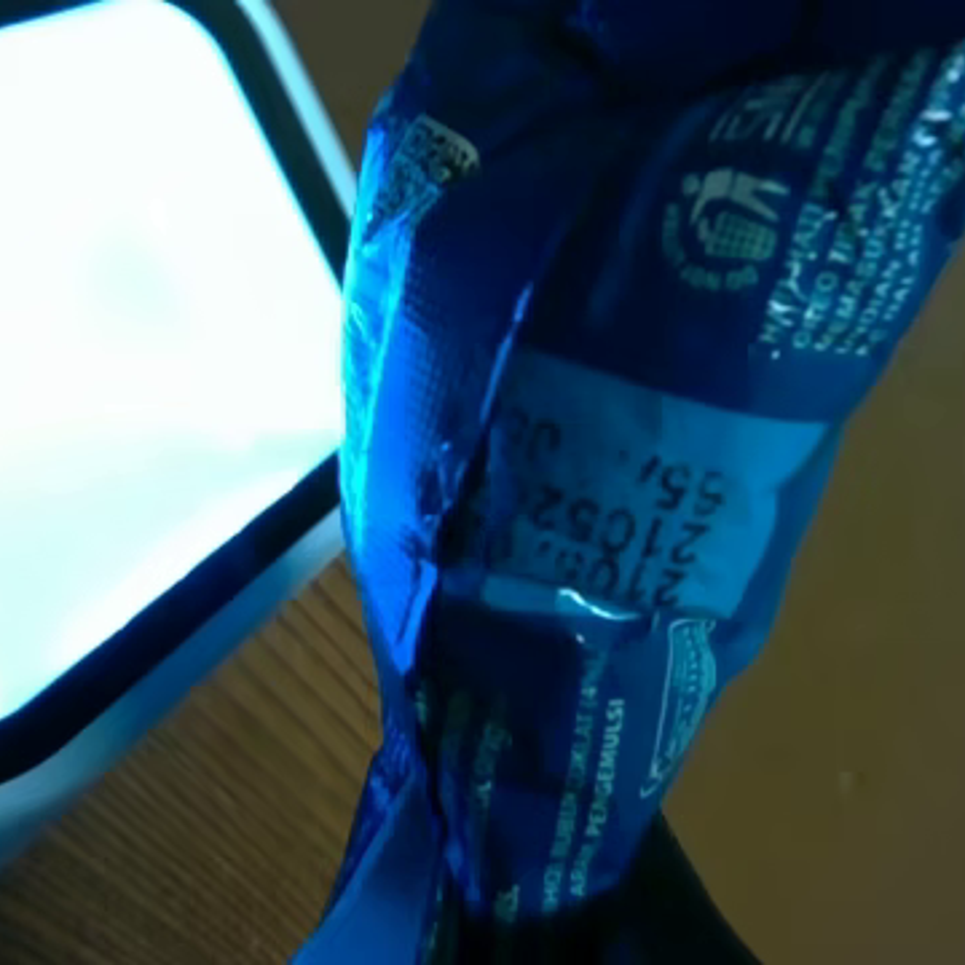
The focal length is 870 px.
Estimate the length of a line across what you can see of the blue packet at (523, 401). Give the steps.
Actual span ≈ 4.2 cm
Edges: (346, 319), (803, 531)
Span in pixels = √((803 - 346)² + (531 - 319)²) = 504 px
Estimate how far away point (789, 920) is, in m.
0.335
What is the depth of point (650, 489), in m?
0.063
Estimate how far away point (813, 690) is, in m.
0.254
